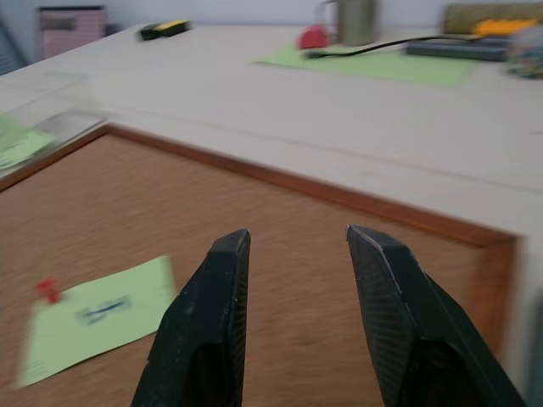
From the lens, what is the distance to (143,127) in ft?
1.238

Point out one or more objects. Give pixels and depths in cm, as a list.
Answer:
- red pushpin (46, 289): 19.3 cm

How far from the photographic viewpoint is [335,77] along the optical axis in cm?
41.4

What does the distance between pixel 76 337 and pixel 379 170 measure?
0.719 ft

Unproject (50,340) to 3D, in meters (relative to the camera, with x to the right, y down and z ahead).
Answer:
(-0.111, 0.069, 0.168)

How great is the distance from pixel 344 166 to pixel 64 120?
1.118 ft

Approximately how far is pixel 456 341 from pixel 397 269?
0.057 feet

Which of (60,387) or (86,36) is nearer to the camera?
(60,387)

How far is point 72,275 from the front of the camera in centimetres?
20.3

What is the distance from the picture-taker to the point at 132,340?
0.163 metres

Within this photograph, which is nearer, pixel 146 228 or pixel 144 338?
pixel 144 338

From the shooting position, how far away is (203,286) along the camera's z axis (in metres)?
0.069

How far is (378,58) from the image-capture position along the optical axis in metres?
0.444

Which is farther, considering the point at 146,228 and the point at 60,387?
the point at 146,228

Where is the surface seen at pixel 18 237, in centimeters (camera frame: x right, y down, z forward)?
(-18.2, 2.4, 23.9)

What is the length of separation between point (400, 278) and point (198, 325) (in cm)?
4.1

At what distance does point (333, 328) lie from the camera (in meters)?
0.153

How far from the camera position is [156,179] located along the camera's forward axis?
276mm
